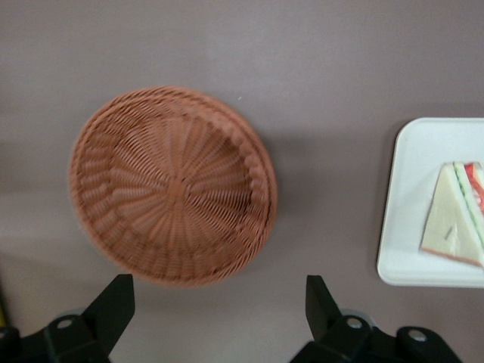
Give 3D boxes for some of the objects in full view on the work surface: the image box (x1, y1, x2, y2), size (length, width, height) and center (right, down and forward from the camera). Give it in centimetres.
brown wicker basket: [70, 86, 277, 287], [28.2, 28.1, 5.7], [-9.7, 1.4, 43.1] cm

